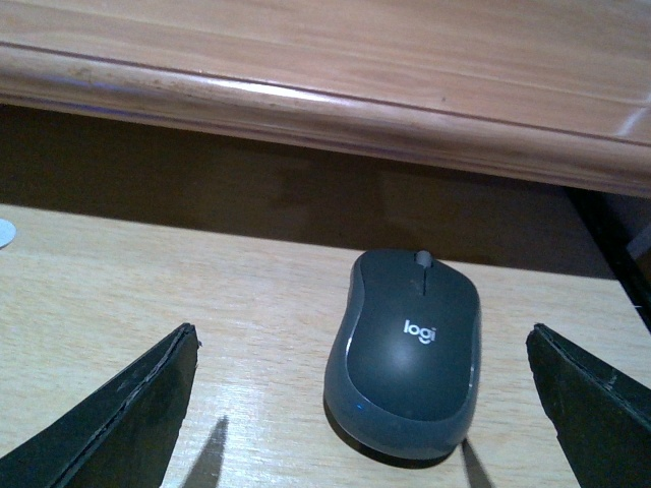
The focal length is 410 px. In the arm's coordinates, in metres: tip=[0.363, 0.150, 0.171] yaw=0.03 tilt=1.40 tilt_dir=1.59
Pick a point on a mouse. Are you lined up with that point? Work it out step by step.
Mouse: pixel (401, 381)
Spot straight below the gripper: (325, 456)
Gap right in the image ≈ 0.021 m
Gap up in the image ≈ 0.012 m
Image right, in the arm's axes = (cos(yaw), sin(yaw)) = (cos(0.03), sin(0.03)) = (1.000, 0.030)
Image up, in the arm's axes = (-sin(yaw), cos(yaw)) = (-0.030, 1.000)
Move = gap right × image right + gap up × image up = 0.021 × (1.000, 0.030) + 0.012 × (-0.030, 1.000) = (0.021, 0.013) m
Target = tip + move = (0.363, 0.150) + (0.021, 0.013) = (0.384, 0.163) m
Distance to move = √(0.021² + 0.013²) = 0.025 m
Lined up (within 0.02 m)? 0.025 ≥ 0.02, so no
